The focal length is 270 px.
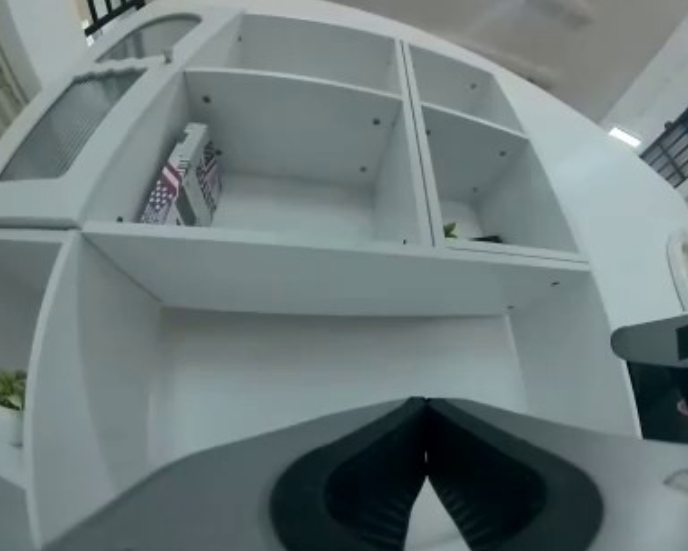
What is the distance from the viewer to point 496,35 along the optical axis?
2621mm

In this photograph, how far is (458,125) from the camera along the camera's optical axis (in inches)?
17.35

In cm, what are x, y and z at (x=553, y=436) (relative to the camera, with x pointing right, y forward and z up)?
(5.5, 5.4, -4.6)

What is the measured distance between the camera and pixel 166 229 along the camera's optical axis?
266 millimetres

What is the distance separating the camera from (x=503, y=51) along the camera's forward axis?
2765 millimetres

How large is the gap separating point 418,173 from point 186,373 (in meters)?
0.524

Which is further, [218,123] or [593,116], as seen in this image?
[593,116]

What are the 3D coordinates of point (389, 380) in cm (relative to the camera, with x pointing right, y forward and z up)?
(8.1, 49.5, -20.2)

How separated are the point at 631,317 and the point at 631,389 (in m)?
0.553

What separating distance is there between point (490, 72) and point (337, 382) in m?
0.844

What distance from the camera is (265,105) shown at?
1.454ft

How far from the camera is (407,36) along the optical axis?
1.074m

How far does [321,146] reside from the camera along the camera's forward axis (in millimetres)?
523

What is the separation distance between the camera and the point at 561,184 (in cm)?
73.5

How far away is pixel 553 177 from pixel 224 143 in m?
0.650

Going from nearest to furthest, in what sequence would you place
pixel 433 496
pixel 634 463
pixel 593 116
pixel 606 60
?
pixel 634 463, pixel 433 496, pixel 606 60, pixel 593 116

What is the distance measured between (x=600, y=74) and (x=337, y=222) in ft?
16.686

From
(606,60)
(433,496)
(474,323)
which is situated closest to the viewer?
(433,496)

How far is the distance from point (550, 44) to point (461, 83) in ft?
13.580

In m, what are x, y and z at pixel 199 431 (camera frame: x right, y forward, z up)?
(-0.269, 0.446, -0.271)

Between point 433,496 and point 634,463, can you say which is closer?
point 634,463

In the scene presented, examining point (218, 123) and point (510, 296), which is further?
point (218, 123)

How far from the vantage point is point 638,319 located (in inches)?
20.85
